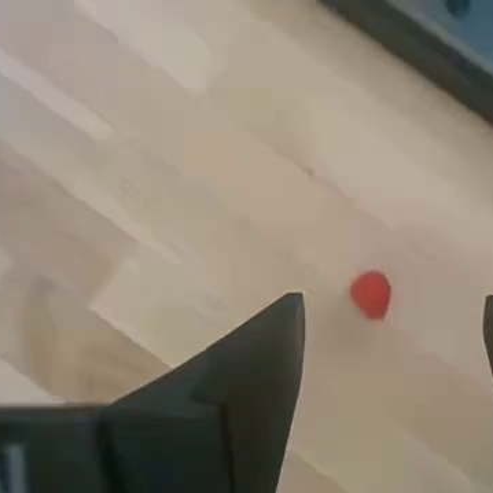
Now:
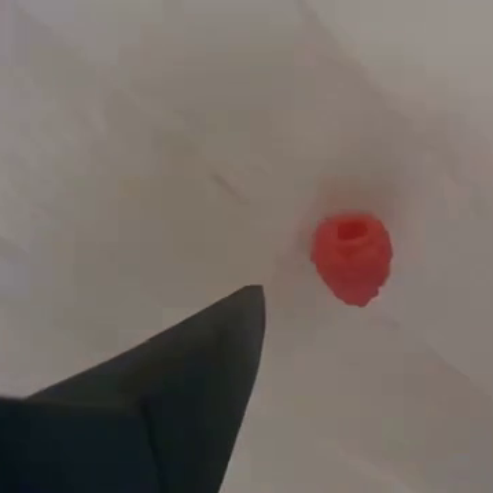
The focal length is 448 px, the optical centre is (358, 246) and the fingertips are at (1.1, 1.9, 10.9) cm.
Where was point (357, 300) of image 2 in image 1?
[374, 315]
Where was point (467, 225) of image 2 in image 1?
[436, 275]
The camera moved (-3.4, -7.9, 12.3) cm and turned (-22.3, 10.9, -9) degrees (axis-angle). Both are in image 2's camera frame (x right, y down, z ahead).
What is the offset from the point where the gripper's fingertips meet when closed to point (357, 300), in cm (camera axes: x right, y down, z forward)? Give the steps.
Same point in image 1: (374, 315)
Lens distortion: small
Corrected for the turn = (374, 315) rotated by (22.3, -10.9, 9) degrees = (290, 133)
Disparity in y = 133 − 300 = -167 px
Pixels from centre = 133 − 246 = -113 px
Depth = (focal length × move down − pixels from centre × move ahead) ÷ disparity = (448 × (-7.9) − (-113) × 12.3) ÷ (-167) = (-3539.2 − (-1389.9)) ÷ (-167) = -2149.3 ÷ (-167) = 12.9 cm
Right of the camera = (x − centre x) × depth ÷ focal length = (357 − 358) × 12.9 ÷ 448 = 0.0 cm
Down from the camera = (y − centre y) × depth ÷ focal length = (300 − 246) × 12.9 ÷ 448 = 1.6 cm
Offset = (right, down, depth) − fingertips = (0.0, 1.6, 12.9) − (1.1, 1.9, 10.9) = (-1.1, -0.3, 2.0) cm
Between the fingers? no
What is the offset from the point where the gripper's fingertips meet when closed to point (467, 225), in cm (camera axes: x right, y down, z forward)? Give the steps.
Same point in image 1: (436, 275)
Lens distortion: small
Corrected for the turn = (436, 275) rotated by (22.3, -10.9, 9) degrees = (359, 102)
Disparity in y = 102 − 225 = -123 px
Pixels from centre = 102 − 246 = -144 px
Depth = (focal length × move down − pixels from centre × move ahead) ÷ disparity = (448 × (-7.9) − (-144) × 12.3) ÷ (-123) = (-3539.2 − (-1771.2)) ÷ (-123) = -1768 ÷ (-123) = 14.4 cm
Right of the camera = (x − centre x) × depth ÷ focal length = (467 − 358) × 14.4 ÷ 448 = 3.5 cm
Down from the camera = (y − centre y) × depth ÷ focal length = (225 − 246) × 14.4 ÷ 448 = -0.7 cm
Offset = (right, down, depth) − fingertips = (3.5, -0.7, 14.4) − (1.1, 1.9, 10.9) = (2.4, -2.6, 3.5) cm
Between the fingers? no
